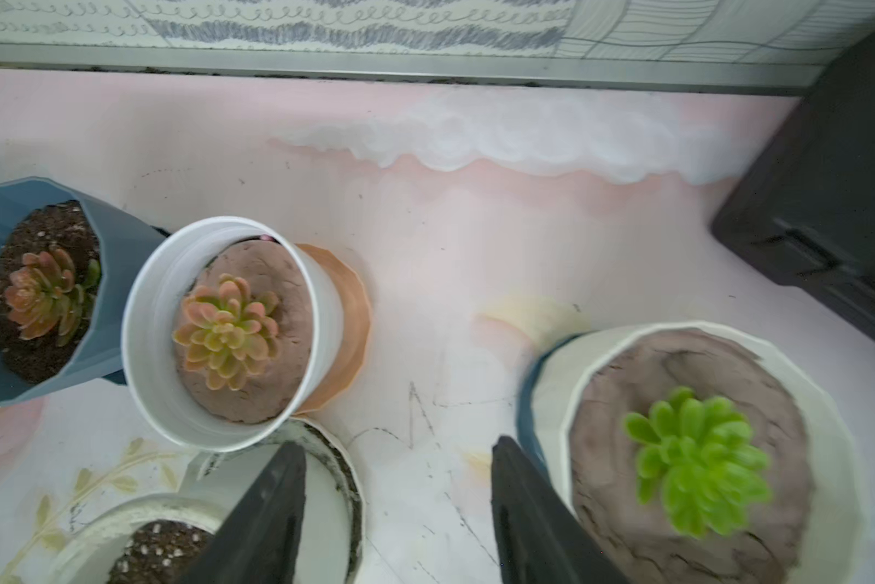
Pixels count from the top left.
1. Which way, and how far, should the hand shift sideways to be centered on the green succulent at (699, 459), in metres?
right 0.144 m
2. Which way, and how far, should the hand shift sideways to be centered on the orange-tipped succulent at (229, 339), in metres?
left 0.102 m
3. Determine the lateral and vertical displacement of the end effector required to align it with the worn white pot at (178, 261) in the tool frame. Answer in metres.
left 0.146 m / down 0.029 m
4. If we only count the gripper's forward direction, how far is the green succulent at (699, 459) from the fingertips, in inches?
roughly 2.1 in
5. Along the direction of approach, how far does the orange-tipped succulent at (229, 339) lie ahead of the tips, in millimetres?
roughly 114 mm
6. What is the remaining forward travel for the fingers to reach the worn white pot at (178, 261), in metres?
roughly 0.152 m
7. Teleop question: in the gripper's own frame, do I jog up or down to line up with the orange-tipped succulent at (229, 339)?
down
